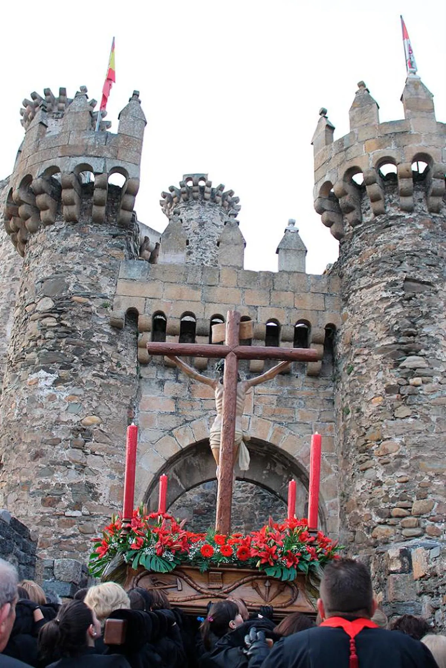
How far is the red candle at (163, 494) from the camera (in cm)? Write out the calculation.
Edges: (163, 474), (161, 513)
True span ~ 36.9 cm
Span in the image = sqrt((163 - 161)**2 + (513 - 474)**2) = 39 px
Focal length ~ 800 px
Distance = focal length * true span / span in the image = 800 * 36.9 / 39 = 756.9 cm
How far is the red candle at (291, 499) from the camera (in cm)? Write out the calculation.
Edges: (292, 479), (291, 518)
True span ~ 33.2 cm
Span in the image = sqrt((292 - 291)**2 + (518 - 479)**2) = 39 px
Distance = focal length * true span / span in the image = 800 * 33.2 / 39 = 681.0 cm
